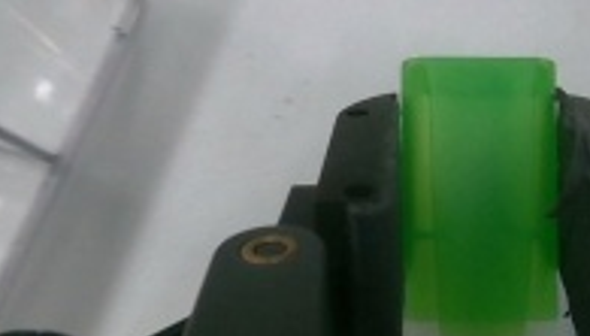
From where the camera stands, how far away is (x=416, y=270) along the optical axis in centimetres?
8.4

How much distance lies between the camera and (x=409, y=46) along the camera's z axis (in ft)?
0.45

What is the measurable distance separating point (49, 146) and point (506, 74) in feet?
0.31

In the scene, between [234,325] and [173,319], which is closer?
[234,325]

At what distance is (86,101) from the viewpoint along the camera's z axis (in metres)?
0.15

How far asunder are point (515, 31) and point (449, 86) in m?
0.05

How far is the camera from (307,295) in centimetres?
6.7

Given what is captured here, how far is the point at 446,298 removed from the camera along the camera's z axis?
0.269ft

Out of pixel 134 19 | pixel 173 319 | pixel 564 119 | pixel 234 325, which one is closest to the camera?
pixel 234 325

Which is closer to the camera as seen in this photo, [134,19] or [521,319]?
[521,319]

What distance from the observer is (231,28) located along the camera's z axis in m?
0.14

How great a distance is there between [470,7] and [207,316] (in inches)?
3.80

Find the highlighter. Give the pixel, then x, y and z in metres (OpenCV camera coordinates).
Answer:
[482, 307], at (0.024, 0.018, 0.080)

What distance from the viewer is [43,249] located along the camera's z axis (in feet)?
0.46

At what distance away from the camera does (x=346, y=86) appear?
136 mm

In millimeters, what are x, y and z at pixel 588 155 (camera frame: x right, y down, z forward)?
(38, -2, 80)

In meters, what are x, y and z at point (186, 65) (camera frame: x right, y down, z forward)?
(-0.021, -0.021, 0.145)

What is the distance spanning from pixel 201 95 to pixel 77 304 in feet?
0.15
